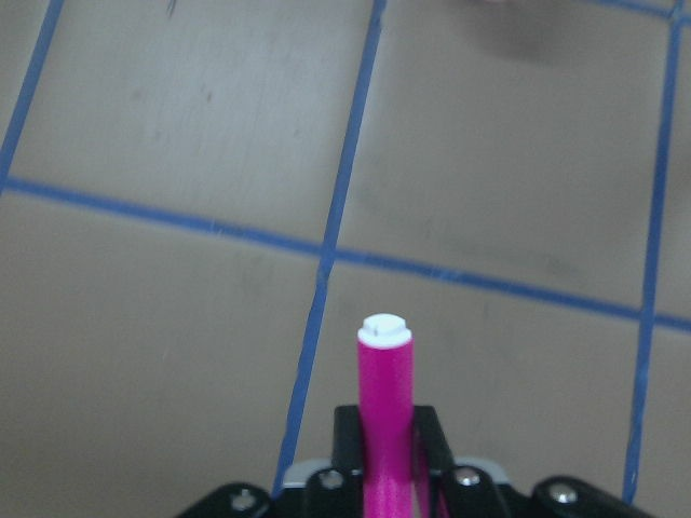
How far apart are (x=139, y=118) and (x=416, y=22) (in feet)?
0.732

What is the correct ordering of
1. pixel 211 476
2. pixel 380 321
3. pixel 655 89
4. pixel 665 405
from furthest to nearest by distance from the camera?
pixel 655 89 → pixel 665 405 → pixel 211 476 → pixel 380 321

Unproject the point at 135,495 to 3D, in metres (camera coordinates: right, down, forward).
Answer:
(-0.139, 0.155, 0.328)

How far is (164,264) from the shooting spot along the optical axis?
0.353 meters

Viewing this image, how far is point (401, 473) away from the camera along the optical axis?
0.144 metres

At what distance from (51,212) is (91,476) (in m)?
0.183

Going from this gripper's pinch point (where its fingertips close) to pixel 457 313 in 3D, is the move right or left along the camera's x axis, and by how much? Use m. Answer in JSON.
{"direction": "right", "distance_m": 0.066}

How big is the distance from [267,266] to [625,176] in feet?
0.916

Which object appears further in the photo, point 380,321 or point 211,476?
point 211,476

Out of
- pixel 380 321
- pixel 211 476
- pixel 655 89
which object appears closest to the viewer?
pixel 380 321

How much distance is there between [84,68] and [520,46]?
0.333m

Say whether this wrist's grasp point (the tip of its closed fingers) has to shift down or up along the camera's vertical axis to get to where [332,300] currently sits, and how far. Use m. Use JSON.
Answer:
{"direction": "up", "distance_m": 0.028}

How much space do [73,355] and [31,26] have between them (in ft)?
0.814

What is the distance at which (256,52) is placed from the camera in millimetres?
381

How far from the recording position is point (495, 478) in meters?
0.118

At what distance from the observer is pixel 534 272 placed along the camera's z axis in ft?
1.205

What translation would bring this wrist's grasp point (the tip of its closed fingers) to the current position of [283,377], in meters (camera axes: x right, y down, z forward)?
(-0.056, 0.024, 0.185)

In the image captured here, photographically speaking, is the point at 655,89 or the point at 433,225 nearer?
the point at 433,225

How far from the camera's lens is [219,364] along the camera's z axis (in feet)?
1.129

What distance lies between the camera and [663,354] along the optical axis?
1.191ft

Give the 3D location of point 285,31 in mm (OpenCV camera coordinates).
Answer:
(-48, -174, 385)

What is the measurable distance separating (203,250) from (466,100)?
22.7cm

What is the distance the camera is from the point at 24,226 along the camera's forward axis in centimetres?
35.1

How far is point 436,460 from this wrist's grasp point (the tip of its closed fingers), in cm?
3.7

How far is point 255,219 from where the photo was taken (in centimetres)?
36.1

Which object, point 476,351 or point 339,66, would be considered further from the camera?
point 339,66

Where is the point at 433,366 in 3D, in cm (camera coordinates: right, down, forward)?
(6.0, 7.5, 35.2)
